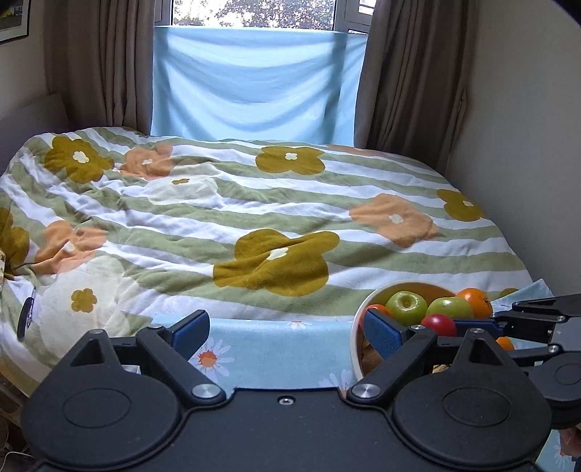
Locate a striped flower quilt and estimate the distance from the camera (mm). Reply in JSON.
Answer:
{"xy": [254, 218], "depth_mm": 754}

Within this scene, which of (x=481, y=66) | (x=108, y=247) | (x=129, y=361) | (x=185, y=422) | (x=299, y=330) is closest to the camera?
(x=185, y=422)

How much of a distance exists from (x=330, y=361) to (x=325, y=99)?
139.9cm

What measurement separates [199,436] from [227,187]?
0.85 meters

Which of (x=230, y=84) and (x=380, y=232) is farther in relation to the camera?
(x=230, y=84)

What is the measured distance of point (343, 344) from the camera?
285 millimetres

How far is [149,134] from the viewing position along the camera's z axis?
1276 millimetres

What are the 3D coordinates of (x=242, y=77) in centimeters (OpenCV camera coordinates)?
(-22.6, -89.7, 117.5)

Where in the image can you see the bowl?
(358,320)

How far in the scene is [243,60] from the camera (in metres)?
1.11

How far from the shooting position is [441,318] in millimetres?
174

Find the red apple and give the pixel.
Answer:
(439, 324)

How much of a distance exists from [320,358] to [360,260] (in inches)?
15.89

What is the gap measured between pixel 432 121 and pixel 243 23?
1.12 meters

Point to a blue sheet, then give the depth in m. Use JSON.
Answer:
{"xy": [254, 84], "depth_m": 1.204}

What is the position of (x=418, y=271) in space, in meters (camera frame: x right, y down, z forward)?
(0.339, 0.051, 0.635)

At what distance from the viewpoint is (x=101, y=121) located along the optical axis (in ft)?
3.42

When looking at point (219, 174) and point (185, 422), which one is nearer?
point (185, 422)

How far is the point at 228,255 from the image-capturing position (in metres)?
0.65

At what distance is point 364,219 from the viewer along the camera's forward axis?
779 millimetres

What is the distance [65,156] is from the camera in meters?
0.72
